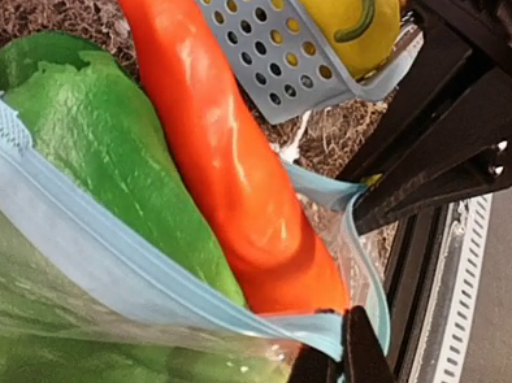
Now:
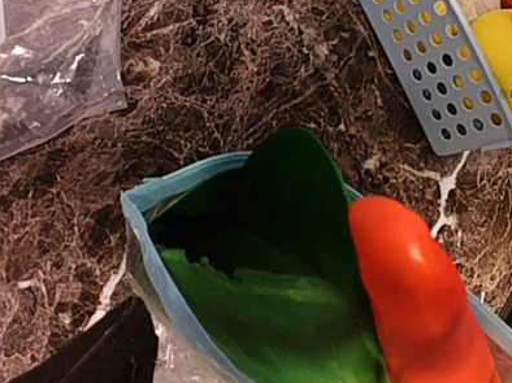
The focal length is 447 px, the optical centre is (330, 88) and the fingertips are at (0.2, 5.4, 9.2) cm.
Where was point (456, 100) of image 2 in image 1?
[279, 58]
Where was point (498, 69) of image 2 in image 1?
[317, 14]
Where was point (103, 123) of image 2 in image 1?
out of view
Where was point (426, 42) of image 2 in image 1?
out of view
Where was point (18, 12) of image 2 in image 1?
out of view
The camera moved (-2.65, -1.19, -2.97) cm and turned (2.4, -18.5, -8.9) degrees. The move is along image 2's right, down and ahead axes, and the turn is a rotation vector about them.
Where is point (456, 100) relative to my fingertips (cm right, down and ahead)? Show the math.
Match in image 1: (279, 58)
Lens distortion: too large to triangulate
Estimated depth: about 27.2 cm
Right of the camera: about 7.9 cm
Down from the camera: about 0.7 cm
Offset = (right, down, depth) - fingertips = (7.9, 0.7, 27.2) - (0.2, 5.4, 9.2) = (7.7, -4.7, 18.0) cm
Between the fingers? no
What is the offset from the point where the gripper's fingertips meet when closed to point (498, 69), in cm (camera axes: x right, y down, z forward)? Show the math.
Match in image 1: (317, 14)
Lens distortion: small
Without the rotation = (317, 14) rotated by (-2.4, 18.5, 8.9) degrees = (475, 41)
Shift in y = 41 - 69 = -28 px
Pixels from centre = 41 - 88 = -47 px
Depth = (focal length * move down - pixels from centre * move ahead) / shift = (447 * (-1.19) - (-47) * (-2.97)) / (-28) = (-531.93 - 139.59) / (-28) = -671.52 / (-28) = 24.0 cm
Right of the camera: about 9.5 cm
Down from the camera: about -1.1 cm
Offset = (right, down, depth) - fingertips = (9.5, -1.1, 24.0) - (0.2, 5.4, 9.2) = (9.3, -6.5, 14.8) cm
Between the fingers? no
